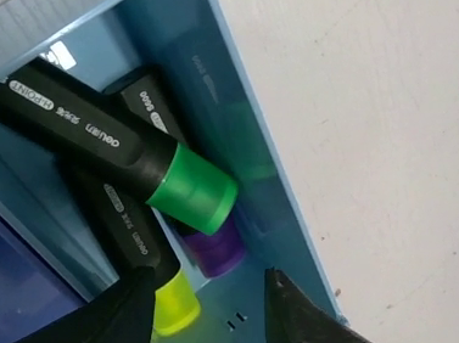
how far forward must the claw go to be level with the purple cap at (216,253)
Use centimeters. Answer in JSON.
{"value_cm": 5.4}
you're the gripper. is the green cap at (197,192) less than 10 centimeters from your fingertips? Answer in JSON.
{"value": true}
